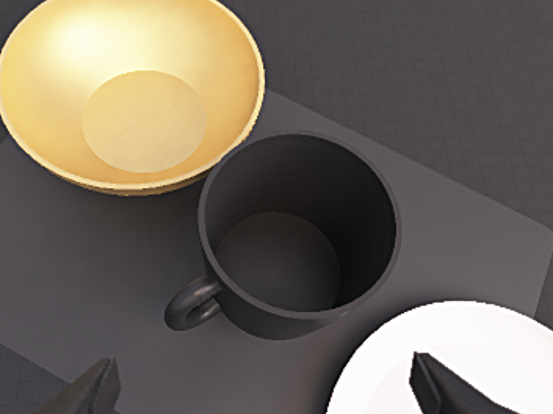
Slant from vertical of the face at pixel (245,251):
90°
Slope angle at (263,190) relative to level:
87°
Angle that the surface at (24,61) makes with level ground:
67°
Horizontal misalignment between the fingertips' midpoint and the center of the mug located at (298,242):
0.08 metres
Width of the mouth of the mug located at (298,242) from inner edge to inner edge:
0.09 metres
